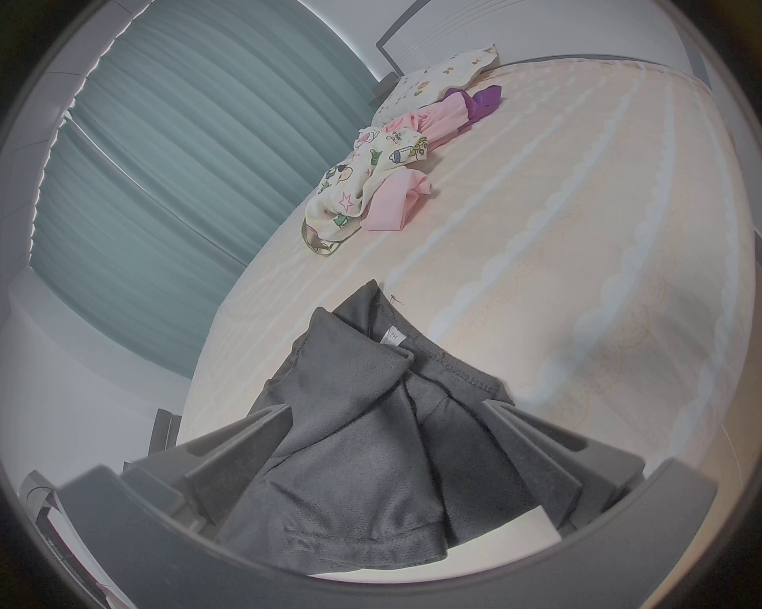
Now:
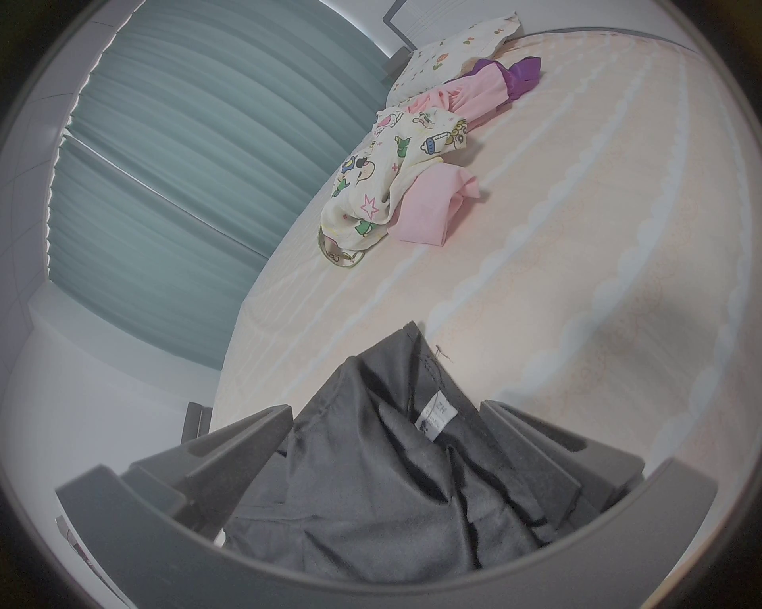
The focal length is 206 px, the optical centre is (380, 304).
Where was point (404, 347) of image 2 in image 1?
[366, 298]
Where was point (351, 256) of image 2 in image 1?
[329, 246]
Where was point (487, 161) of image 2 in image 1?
[443, 170]
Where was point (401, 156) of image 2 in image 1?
[374, 164]
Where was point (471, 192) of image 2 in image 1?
[424, 189]
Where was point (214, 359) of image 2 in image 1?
[185, 367]
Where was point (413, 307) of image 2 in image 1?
[375, 272]
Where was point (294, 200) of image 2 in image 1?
[276, 210]
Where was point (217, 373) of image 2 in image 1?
[188, 376]
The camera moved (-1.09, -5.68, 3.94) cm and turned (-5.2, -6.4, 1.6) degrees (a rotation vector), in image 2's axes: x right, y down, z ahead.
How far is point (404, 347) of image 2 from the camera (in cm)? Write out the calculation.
In image 1: (366, 298)
Lens distortion: small
With the camera's turn undone = (366, 298) rotated by (5.2, 6.4, -1.6) degrees = (389, 279)
Disparity in y = 279 - 347 = -68 px
Pixels from centre = 279 - 304 = -25 px
Depth = (focal length * move down - pixels from centre * move ahead) / disparity = (206 * (-5.68) - (-25) * 3.94) / (-68) = (-1170.08 - (-98.5)) / (-68) = -1071.58 / (-68) = 15.8 cm
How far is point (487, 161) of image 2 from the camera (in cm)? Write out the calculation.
In image 1: (443, 170)
Lens distortion: too large to triangulate
Estimated depth ~ 19.3 cm
